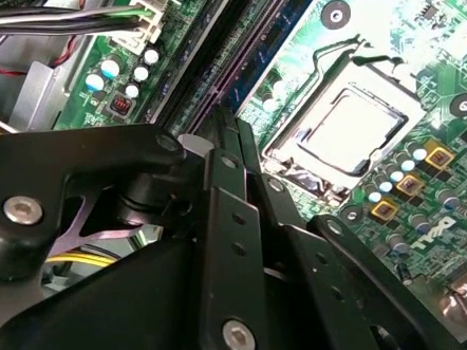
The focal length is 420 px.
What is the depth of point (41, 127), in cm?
21.1
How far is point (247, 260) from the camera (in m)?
0.082
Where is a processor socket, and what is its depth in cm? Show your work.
Pixel: (362, 109)
Edge pixels: (299, 185), (391, 74)
Apparent size = sqrt((391 - 299)^2 + (185 - 74)^2) = 144 px
True size: about 6.7 cm
Depth = focal length * true size / apparent size = 420 * 6.7 / 144 = 19.5 cm
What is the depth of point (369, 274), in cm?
10.6
